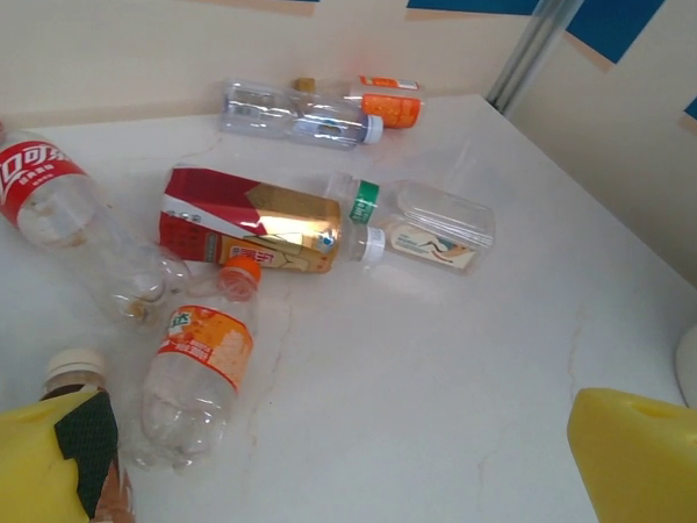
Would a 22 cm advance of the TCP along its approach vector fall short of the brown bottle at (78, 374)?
No.
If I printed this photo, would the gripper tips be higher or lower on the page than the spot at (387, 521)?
Higher.
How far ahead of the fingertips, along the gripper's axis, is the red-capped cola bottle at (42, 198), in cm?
22.5
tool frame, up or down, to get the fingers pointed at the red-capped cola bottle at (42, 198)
down
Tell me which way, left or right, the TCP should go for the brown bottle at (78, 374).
left
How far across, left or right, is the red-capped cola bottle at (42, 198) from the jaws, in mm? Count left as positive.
204
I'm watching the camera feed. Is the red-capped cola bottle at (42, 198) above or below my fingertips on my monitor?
Above.
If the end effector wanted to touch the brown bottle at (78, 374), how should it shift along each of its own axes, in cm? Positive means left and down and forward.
(15.1, 11.2, 13.5)
